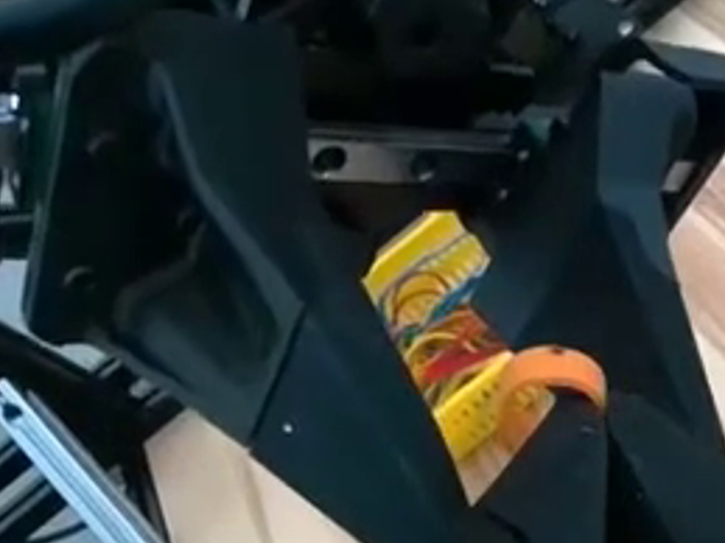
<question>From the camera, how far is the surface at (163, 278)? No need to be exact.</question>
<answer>about 15 centimeters</answer>
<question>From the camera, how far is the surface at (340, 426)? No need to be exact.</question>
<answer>about 12 centimeters</answer>
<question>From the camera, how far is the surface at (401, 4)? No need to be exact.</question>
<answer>about 16 centimeters</answer>
